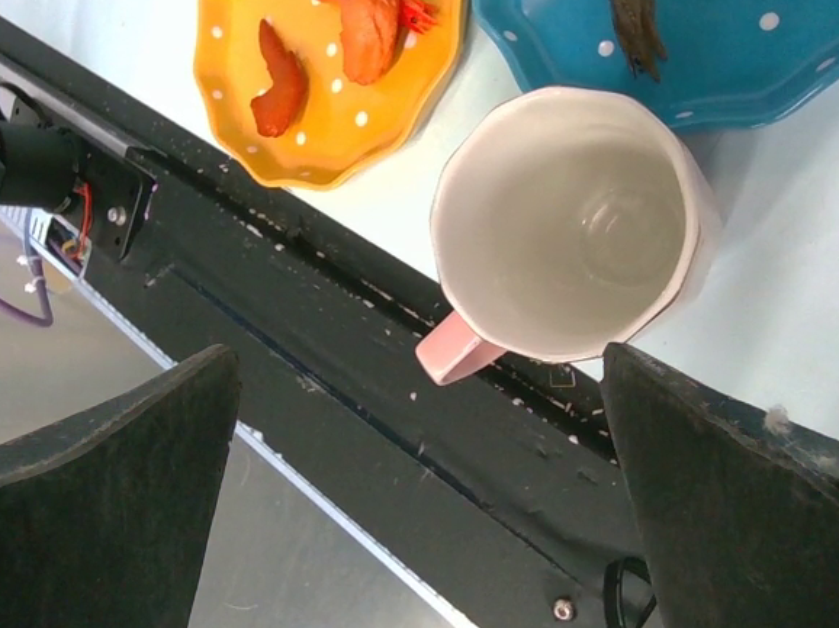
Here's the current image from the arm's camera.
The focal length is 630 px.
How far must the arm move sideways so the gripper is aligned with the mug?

Right by 6.5 cm.

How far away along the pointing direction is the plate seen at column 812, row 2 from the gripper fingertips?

Approx. 15.3 cm.

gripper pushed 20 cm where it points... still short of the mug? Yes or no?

No.

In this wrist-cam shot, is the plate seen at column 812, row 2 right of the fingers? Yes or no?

Yes.

